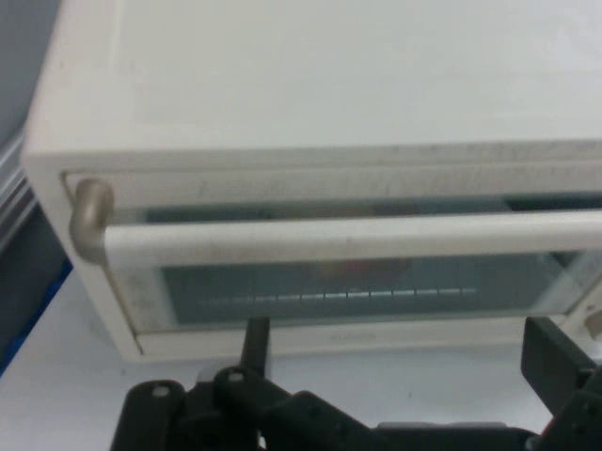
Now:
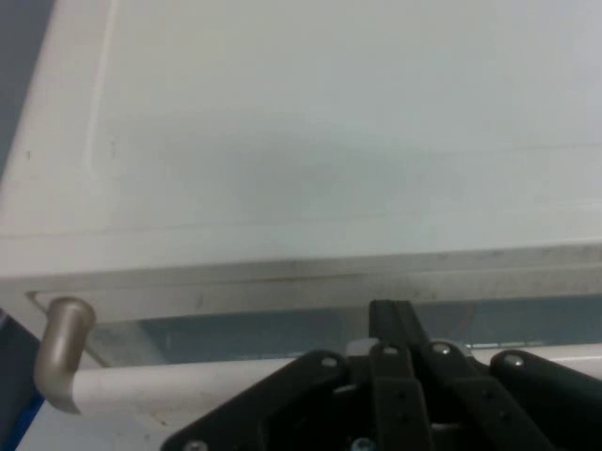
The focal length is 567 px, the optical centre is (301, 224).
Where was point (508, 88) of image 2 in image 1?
[445, 38]
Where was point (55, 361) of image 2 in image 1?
[88, 220]
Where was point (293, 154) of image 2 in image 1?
[279, 76]
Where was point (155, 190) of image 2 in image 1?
[167, 97]
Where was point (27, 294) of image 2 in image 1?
[60, 175]
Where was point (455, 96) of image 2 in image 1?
[405, 41]
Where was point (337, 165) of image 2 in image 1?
[314, 86]
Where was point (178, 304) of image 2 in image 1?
[183, 191]
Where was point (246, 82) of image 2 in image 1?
[239, 24]
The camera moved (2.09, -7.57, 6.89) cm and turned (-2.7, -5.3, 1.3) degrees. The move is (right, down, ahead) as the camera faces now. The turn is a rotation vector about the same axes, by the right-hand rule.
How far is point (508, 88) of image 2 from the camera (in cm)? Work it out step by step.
In image 1: (445, 38)
Lens distortion: small
With the camera's turn undone = (445, 38) rotated by (2.7, 5.3, -1.3) degrees = (501, -2)
Shift in y = -2 - 88 = -90 px
Pixels from centre = -2 - 224 = -226 px
Depth = (focal length * move down - pixels from centre * move ahead) / shift = (567 * (-7.57) - (-226) * 6.89) / (-90) = (-4292.19 - (-1557.14)) / (-90) = -2735.05 / (-90) = 30.4 cm
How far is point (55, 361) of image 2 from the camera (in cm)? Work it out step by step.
In image 1: (88, 220)
Lens distortion: small
With the camera's turn undone = (88, 220) rotated by (2.7, 5.3, -1.3) degrees = (145, 198)
Shift in y = 198 - 361 = -163 px
Pixels from centre = 198 - 224 = -26 px
Depth = (focal length * move down - pixels from centre * move ahead) / shift = (567 * (-7.57) - (-26) * 6.89) / (-163) = (-4292.19 - (-179.14)) / (-163) = -4113.05 / (-163) = 25.2 cm
